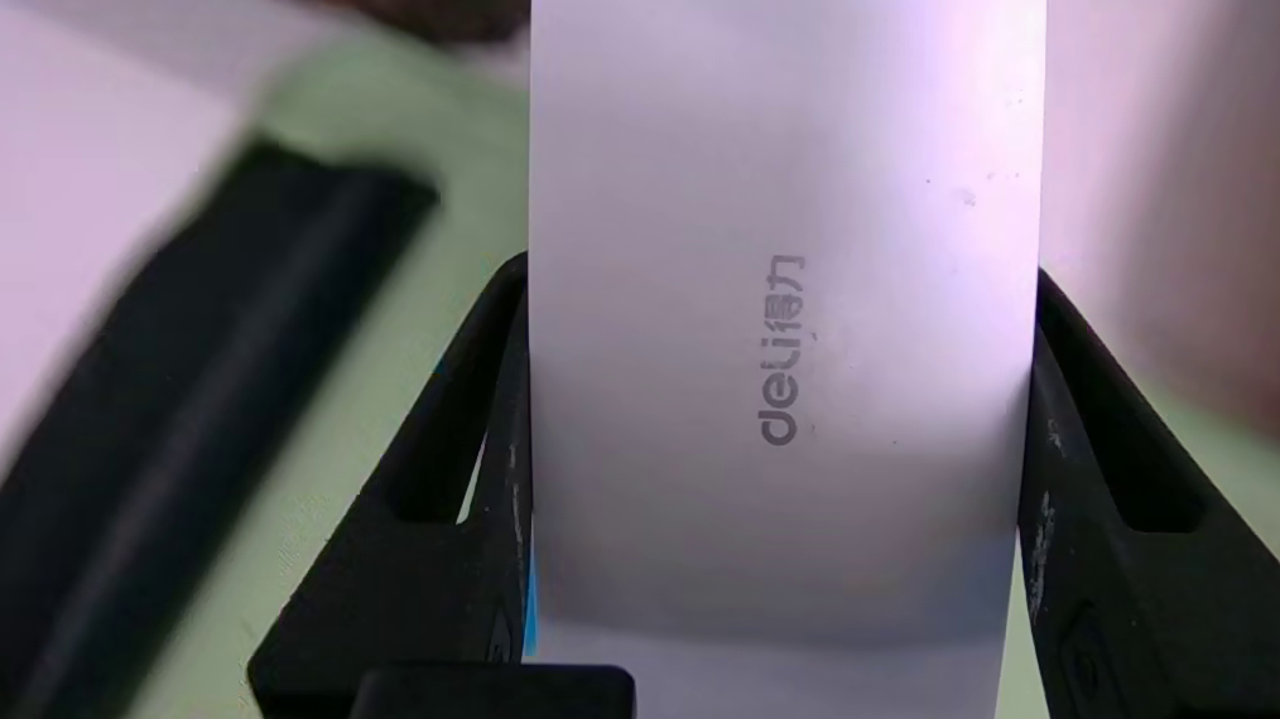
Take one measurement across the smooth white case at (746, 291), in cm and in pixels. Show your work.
Actual span ≈ 6.3 cm
Endpoints: (531, 289), (1034, 296)
Span in the image = √((1034 - 531)² + (296 - 289)²) = 503 px
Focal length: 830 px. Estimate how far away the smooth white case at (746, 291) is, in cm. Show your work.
Depth = focal length × actual span / span in the image = 830 × 6.3 / 503 = 10.4 cm
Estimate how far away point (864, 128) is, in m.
0.101
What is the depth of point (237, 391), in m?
0.228
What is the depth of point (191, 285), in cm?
23.6
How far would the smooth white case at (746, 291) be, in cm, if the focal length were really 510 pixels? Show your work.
Depth = focal length × actual span / span in the image = 510 × 6.3 / 503 = 6.4 cm
